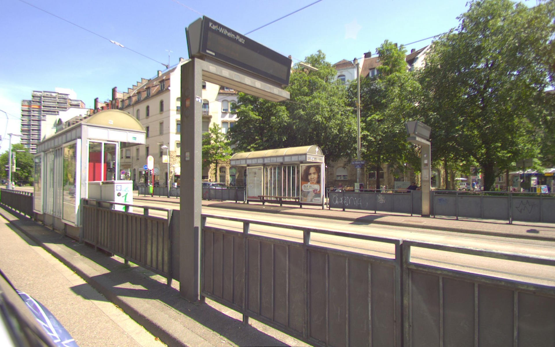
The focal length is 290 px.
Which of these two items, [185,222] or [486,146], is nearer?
[185,222]

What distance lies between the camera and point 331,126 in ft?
73.5

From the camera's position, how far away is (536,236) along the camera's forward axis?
709 centimetres

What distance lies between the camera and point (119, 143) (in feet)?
27.3

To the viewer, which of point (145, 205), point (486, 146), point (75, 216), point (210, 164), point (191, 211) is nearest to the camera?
point (145, 205)

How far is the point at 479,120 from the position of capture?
1988cm

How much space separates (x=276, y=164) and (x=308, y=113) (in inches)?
350

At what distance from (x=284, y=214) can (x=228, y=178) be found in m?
34.2

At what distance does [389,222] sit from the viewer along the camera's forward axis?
945 cm

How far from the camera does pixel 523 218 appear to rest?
869 centimetres

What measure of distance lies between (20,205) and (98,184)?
9.55 m

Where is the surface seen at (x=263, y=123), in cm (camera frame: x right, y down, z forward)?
(-102, -518, 3100)

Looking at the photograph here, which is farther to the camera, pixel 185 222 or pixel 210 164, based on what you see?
pixel 210 164

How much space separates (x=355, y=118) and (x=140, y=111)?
40431 millimetres

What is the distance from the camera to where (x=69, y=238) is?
676 cm

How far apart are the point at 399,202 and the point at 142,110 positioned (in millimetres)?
49793

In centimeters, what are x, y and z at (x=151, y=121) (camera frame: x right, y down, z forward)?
(-2050, -835, 4836)

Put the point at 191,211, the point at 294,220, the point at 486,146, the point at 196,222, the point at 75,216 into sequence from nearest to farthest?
the point at 75,216 < the point at 196,222 < the point at 294,220 < the point at 191,211 < the point at 486,146

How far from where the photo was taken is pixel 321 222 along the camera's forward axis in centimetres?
1039

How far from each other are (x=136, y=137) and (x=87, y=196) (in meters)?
1.75

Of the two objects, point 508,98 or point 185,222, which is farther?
point 508,98

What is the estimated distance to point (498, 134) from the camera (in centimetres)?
1797

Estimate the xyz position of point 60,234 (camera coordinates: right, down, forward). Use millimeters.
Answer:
(-5507, 1550, 7472)
